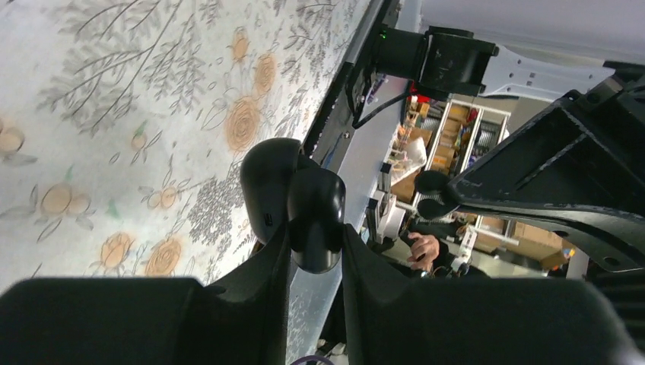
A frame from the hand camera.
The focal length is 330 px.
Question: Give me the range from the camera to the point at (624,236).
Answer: Estimated at 7 inches.

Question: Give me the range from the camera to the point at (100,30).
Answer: Estimated at 5 inches.

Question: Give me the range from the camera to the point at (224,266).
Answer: Estimated at 11 inches.

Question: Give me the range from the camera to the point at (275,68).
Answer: Estimated at 10 inches.

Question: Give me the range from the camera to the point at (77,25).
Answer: Estimated at 5 inches.

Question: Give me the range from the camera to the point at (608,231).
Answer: Estimated at 7 inches.

